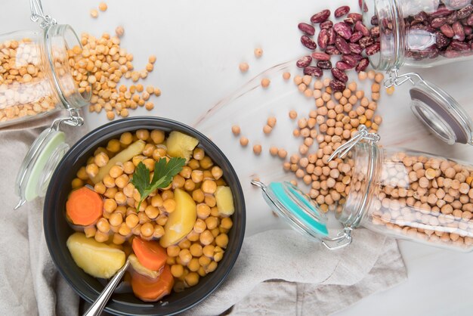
<question>Could you tell me how far apart the potato chunk located at column 95, row 256 and the teal rubber seal located at column 298, row 209 really are? Tell me briefly.</question>
<answer>Looks like 177 millimeters.</answer>
<question>What is the true 3D distance from the carrot slice located at column 153, row 285 to the surface at column 233, row 214? Answer in a sentence.</question>
<answer>It's about 92 millimeters.</answer>
<question>what's the real distance the surface at column 319, row 128 to the surface at column 405, row 183
Answer in a sentence.</question>
<answer>My estimate is 107 millimeters.</answer>
<question>Give the depth of the potato chunk located at column 95, row 256 relative to the camera. Answer in a sentence.</question>
<answer>The camera is 658 millimeters from the potato chunk located at column 95, row 256.</answer>
<question>distance from camera to the teal rubber seal located at column 298, row 209? Tell me briefly.</question>
<answer>658 millimeters from the camera.</answer>
<question>i need the depth for the carrot slice located at column 153, row 285
Tell me briefly.</question>
<answer>664 millimeters or so.</answer>
<question>What distance is the surface at column 405, row 183 from the camera at? Answer in a sentence.</question>
<answer>The camera is 681 millimeters from the surface at column 405, row 183.</answer>
<question>what depth is the surface at column 308, row 179 at
Answer in a sentence.</question>
<answer>Its depth is about 737 millimeters.</answer>
